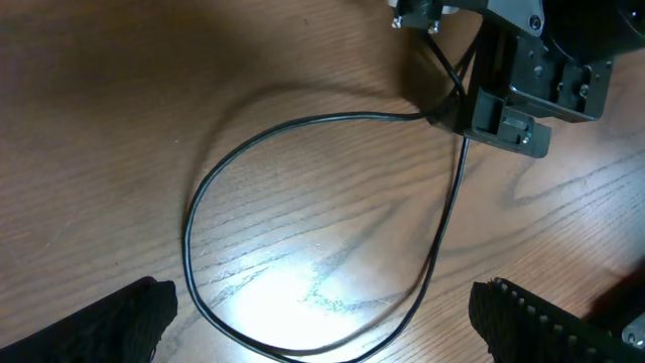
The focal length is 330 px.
**Depth reading at pixel [286, 209] in inches?**
8.9

**For pixel [156, 67] and pixel [336, 166], whose distance to the camera is larger?**
pixel [336, 166]

**between pixel [565, 290] and pixel [614, 35] which is further from camera**
pixel [565, 290]

**Could you tell me how far apart pixel [614, 35] and pixel [156, 67] really are in inches?**
9.1

**Quick check: how far is pixel [301, 69] from pixel [286, 209] in inches?**
3.8

**If I drew a straight line from pixel [431, 158] to pixel [336, 166], how long would it be in inches?**
3.2

**Hey, which is nearer the camera, pixel [431, 158] or pixel [301, 69]?**
pixel [301, 69]

